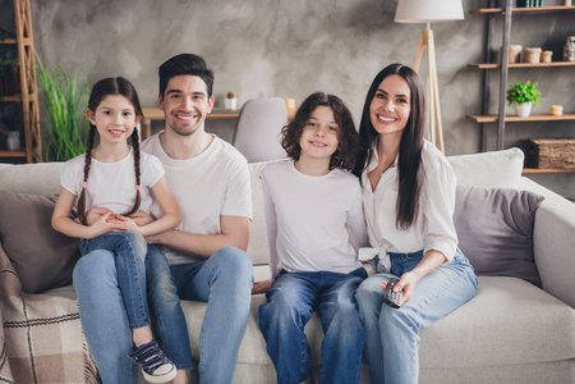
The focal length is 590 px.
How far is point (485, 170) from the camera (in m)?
2.352
